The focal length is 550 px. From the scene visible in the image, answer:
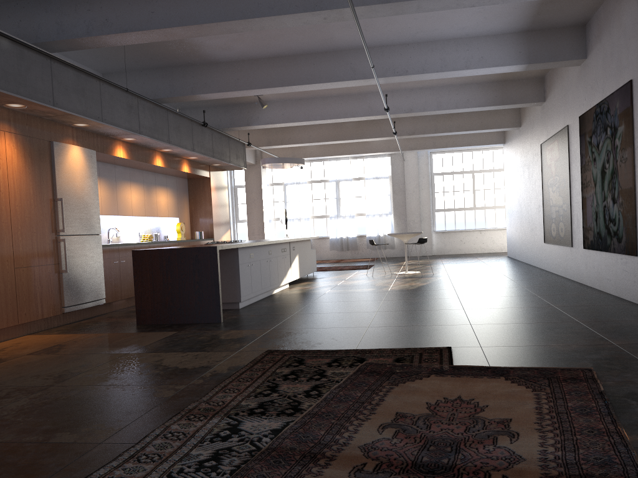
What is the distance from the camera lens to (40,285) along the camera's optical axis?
6916mm

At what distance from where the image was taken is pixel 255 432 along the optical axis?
2.91m

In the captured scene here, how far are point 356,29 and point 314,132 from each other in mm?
6918

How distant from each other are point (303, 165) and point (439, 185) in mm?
5075

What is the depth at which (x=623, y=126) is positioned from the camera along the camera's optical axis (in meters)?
6.91

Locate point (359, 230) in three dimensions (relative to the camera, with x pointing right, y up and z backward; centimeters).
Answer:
(62, 76, -2052)

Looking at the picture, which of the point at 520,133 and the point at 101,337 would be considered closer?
the point at 101,337

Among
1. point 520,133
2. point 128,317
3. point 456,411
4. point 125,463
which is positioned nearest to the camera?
point 125,463

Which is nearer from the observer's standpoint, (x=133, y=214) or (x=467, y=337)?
(x=467, y=337)

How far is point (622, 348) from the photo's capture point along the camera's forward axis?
14.7 feet

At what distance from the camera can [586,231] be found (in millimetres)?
8690

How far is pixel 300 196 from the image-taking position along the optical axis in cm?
2067

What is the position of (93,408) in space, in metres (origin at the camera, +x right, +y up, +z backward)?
(-1.62, -1.03, -3.59)

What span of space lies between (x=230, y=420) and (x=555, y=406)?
1838mm

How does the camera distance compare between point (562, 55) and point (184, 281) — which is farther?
point (562, 55)

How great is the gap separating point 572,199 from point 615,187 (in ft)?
7.29

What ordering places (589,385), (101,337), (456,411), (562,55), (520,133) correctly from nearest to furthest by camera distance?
(456,411), (589,385), (101,337), (562,55), (520,133)

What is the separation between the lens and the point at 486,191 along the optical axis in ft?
65.4

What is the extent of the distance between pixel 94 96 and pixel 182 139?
2.69 meters

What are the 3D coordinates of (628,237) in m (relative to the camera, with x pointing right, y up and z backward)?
(3.58, 0.17, -6.89)

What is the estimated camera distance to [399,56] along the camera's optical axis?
8711 mm

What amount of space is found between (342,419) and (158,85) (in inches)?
312

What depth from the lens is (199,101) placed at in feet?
38.3
